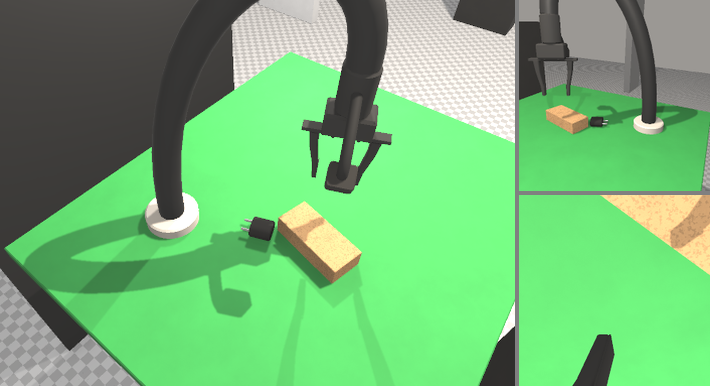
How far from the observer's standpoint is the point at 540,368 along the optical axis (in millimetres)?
317

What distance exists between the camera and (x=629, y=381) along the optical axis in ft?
1.03

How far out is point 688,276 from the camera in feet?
0.72

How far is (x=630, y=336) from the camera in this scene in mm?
271

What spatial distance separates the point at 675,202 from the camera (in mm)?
153

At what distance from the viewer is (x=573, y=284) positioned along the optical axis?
24.3 cm

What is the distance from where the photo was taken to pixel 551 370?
0.32m

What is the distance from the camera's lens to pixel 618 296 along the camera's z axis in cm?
24.3
